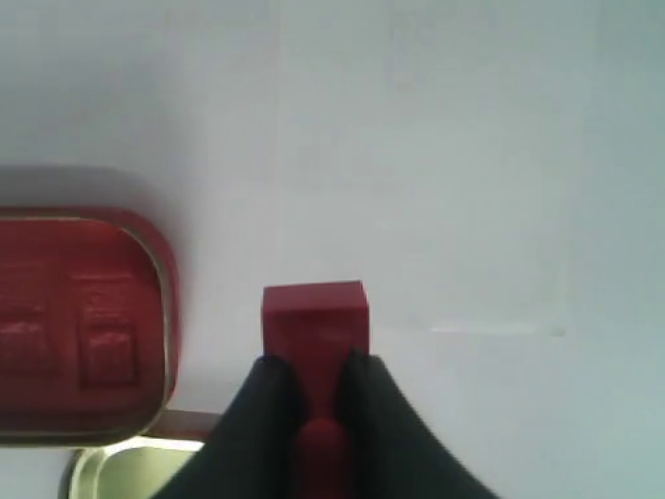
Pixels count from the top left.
Operator: is the red stamp seen at (314,318) more distant from the lens than the paper seen at (443,143)
Robot: nope
Operator: Tell me how far into the scene the open red ink tin seen at (24,328) sits, measured from the camera.
Robot: around 22.4cm
Operator: When you look at this picture and think about how far things are from the camera, which would you say is nearer, the surface at (322,301) or the surface at (424,481)?
Robot: the surface at (424,481)
Operator: How far away does the surface at (263,68) sit from the point where this was shot?
Robot: around 21.6cm
Operator: How far does the camera sit from the surface at (395,469)?
Robot: around 8.0cm
Operator: At what distance from the camera does the surface at (597,100) appear?
Robot: around 21.9cm
Operator: How far is the open red ink tin seen at (24,328) from the red stamp seen at (314,318)?
Robot: around 15.0cm
Operator: What's the spatial distance between the paper seen at (443,143) and the surface at (395,469)?
Robot: around 15.9cm
